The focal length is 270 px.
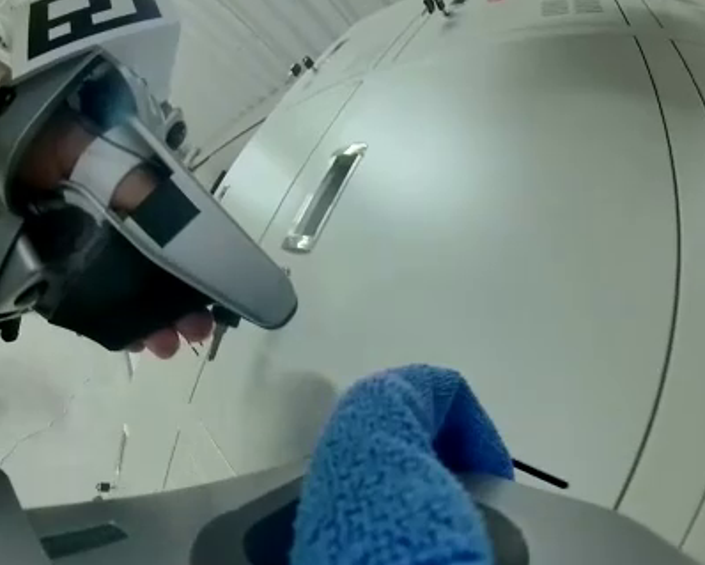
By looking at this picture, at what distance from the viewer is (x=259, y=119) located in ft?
7.634

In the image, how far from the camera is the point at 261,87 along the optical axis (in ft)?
7.303

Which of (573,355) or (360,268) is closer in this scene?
(573,355)

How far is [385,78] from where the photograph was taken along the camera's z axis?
27.3cm

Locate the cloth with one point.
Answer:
(383,532)

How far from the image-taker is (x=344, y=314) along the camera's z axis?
154mm

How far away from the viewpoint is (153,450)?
249mm

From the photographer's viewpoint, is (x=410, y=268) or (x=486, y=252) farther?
(x=410, y=268)

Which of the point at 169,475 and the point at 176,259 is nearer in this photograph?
the point at 176,259

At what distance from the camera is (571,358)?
79 millimetres

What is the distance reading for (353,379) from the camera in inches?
5.17

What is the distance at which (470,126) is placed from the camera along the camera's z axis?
161mm

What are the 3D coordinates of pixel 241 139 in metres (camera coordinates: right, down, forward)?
(-1.199, -1.572, 2.694)

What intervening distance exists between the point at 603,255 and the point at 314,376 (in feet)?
0.510

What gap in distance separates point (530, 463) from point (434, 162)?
17.1 centimetres

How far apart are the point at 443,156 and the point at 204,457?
0.292 metres

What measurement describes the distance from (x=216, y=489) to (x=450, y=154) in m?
0.202

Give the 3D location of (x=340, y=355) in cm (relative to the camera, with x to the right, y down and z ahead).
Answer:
(-0.7, 4.0, 14.3)
